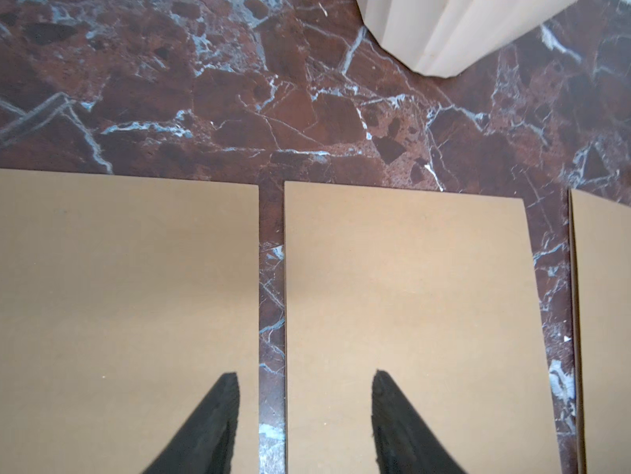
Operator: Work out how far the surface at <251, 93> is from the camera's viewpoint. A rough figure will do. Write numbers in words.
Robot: twenty centimetres
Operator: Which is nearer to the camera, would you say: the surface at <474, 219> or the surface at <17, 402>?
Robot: the surface at <17, 402>
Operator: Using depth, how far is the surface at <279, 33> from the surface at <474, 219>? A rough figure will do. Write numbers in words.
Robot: twenty-three centimetres
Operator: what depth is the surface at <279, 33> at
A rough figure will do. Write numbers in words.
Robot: twenty-two centimetres
